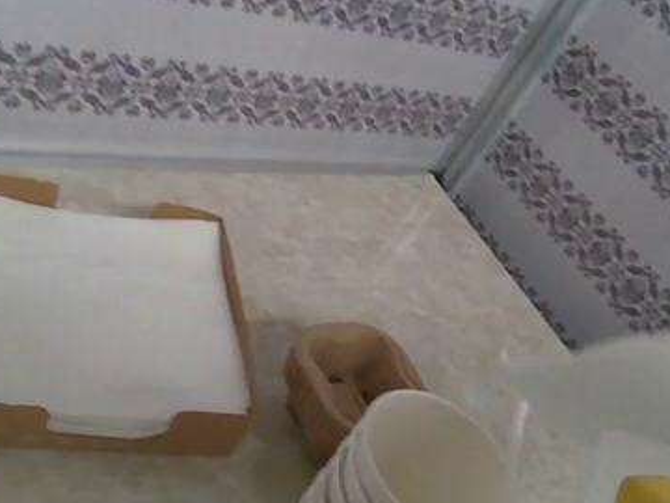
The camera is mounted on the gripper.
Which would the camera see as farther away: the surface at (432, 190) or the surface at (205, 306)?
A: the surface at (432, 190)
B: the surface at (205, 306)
A
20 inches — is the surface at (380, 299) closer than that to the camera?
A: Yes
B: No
B
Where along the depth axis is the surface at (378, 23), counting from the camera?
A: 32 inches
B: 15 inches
A
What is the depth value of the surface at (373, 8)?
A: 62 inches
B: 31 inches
B
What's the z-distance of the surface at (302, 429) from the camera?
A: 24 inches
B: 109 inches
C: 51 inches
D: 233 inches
A
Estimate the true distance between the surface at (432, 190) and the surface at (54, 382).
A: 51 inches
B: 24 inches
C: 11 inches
B
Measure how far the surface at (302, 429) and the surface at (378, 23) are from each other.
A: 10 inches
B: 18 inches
B
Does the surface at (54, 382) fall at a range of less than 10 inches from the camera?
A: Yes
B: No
B
